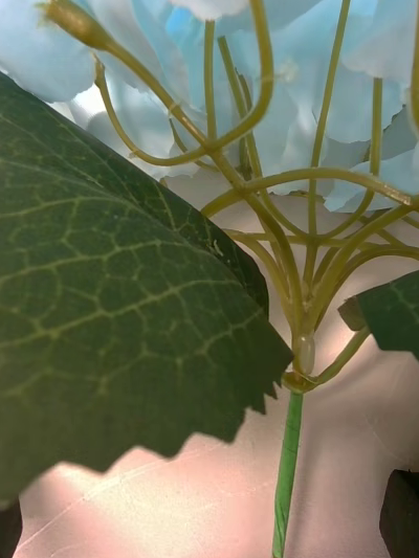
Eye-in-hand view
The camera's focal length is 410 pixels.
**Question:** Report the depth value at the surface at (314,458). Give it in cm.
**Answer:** The surface at (314,458) has a depth from the camera of 10.8 centimetres.

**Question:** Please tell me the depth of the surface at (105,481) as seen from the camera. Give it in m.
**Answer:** The surface at (105,481) has a depth from the camera of 0.108 metres.

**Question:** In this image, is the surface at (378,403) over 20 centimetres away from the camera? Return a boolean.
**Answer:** false

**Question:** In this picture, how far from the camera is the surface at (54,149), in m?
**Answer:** The depth of the surface at (54,149) is 0.064 metres.

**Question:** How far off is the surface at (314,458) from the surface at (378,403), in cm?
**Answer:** A string stretched from the surface at (378,403) to the surface at (314,458) would measure 2.2 centimetres.

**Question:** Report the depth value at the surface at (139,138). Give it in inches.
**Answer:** Measured from the camera, the surface at (139,138) is 3.3 inches away.

